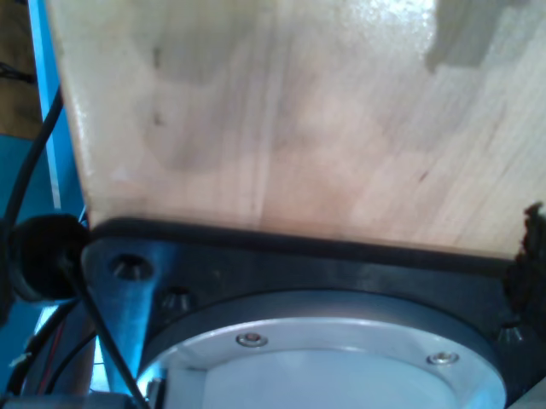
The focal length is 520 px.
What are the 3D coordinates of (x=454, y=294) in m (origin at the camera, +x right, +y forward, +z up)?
(0.050, 0.142, -0.023)

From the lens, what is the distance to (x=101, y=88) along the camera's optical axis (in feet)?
0.343

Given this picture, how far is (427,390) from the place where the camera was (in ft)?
0.474

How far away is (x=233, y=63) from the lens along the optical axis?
100 millimetres

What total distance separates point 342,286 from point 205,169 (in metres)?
0.048

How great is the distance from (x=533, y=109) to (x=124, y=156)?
0.087m

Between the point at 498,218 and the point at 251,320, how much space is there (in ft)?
0.220

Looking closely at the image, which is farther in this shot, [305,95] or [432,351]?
[432,351]

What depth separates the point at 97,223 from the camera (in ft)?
0.439

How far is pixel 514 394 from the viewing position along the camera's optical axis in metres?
0.185

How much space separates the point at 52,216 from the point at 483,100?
0.381 feet

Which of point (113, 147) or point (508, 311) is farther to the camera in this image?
point (508, 311)

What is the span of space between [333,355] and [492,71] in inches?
3.19

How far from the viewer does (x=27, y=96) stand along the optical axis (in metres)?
1.130

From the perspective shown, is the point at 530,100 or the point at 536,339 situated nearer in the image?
the point at 530,100

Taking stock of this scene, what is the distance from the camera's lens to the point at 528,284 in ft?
0.420

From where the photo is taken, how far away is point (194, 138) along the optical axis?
0.113 metres

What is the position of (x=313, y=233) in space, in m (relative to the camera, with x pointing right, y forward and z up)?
(0.011, 0.134, -0.006)

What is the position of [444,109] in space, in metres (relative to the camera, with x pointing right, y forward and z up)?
(0.035, 0.106, 0.020)

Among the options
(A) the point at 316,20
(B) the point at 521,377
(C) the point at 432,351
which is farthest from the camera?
(B) the point at 521,377

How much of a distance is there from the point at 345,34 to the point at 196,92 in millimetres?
31

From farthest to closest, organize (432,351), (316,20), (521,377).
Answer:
(521,377), (432,351), (316,20)

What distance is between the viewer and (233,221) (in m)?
0.132
